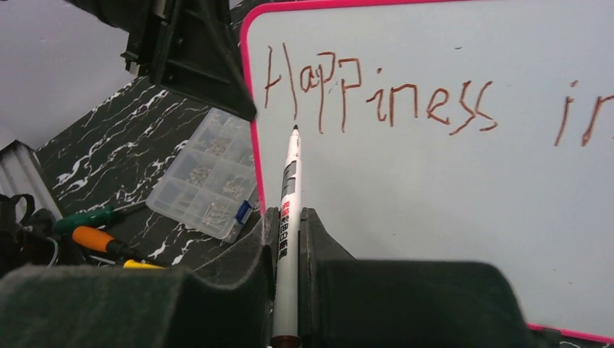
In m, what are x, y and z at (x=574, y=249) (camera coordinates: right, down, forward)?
(0.212, 0.058, 0.247)

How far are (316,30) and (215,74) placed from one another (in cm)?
8.7

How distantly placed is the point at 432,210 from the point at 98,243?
43.4cm

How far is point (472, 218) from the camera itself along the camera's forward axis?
0.857ft

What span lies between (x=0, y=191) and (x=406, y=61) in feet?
2.317

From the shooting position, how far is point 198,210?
410 mm

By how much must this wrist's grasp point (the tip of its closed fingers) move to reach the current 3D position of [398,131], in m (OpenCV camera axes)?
(0.080, -0.054, 0.100)

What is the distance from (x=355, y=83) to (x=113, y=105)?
567mm

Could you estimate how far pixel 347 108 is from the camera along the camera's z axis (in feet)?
0.831

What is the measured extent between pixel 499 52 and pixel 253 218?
0.325 metres

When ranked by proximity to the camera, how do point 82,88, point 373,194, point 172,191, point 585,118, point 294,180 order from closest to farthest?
1. point 294,180
2. point 585,118
3. point 373,194
4. point 172,191
5. point 82,88

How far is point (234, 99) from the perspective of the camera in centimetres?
26.4

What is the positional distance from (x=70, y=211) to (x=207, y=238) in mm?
255

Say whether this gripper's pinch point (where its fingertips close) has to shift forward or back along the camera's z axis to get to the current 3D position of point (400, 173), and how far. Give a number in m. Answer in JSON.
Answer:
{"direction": "forward", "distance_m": 0.114}

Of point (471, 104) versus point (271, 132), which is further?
point (271, 132)

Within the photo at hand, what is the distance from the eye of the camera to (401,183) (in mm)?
266

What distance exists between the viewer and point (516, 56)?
0.208 meters

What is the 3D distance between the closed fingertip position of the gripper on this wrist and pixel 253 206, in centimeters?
27.8

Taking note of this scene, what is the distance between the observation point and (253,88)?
267 mm

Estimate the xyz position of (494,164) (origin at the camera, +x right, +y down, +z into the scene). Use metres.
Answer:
(0.143, -0.009, 0.238)

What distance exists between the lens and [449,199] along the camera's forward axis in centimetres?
26.0

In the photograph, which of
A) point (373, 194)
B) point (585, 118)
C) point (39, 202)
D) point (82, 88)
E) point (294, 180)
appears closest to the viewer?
point (294, 180)

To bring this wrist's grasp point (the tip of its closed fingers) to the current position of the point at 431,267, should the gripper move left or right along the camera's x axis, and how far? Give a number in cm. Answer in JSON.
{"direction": "right", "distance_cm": 2.2}

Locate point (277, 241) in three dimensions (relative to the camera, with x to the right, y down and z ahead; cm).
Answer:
(-1.1, 2.3, 11.3)

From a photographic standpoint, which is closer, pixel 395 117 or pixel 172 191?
pixel 395 117

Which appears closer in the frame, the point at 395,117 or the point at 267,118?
the point at 395,117

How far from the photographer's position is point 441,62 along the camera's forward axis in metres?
0.222
